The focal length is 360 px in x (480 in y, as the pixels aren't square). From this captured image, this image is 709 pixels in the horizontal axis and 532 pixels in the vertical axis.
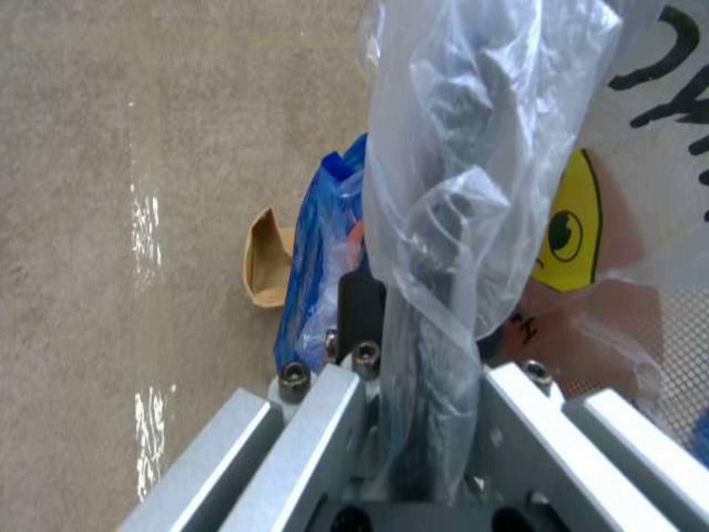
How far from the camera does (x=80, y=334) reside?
0.398 m

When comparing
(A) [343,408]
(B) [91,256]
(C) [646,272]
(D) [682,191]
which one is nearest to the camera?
(A) [343,408]

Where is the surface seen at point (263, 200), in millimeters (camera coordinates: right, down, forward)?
(-129, -69, 514)

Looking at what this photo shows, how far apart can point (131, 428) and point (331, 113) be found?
0.437 m

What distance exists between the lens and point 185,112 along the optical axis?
534 mm

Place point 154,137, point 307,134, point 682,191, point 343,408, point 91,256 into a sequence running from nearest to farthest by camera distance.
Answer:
point 343,408, point 682,191, point 91,256, point 154,137, point 307,134

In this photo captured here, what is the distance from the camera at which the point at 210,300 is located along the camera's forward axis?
44.8 centimetres

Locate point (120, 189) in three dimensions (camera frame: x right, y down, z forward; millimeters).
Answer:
(-306, -74, 467)

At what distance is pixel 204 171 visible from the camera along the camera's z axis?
0.508 meters

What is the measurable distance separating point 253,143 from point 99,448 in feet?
1.140

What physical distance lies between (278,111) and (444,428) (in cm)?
55.3

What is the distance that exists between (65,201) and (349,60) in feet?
1.527

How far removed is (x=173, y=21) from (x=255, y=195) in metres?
0.300

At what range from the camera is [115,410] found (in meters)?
0.381

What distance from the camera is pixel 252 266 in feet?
1.475

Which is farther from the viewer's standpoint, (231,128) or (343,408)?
(231,128)

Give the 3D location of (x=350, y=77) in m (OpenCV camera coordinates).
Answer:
(-0.006, -0.251, 0.641)

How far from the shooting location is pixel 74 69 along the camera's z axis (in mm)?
513

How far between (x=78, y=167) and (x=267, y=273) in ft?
0.880

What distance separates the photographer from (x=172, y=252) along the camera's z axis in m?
0.456

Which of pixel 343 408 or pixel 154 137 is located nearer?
pixel 343 408

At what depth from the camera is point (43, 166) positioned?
1.486ft

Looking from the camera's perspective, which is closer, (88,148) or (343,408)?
(343,408)
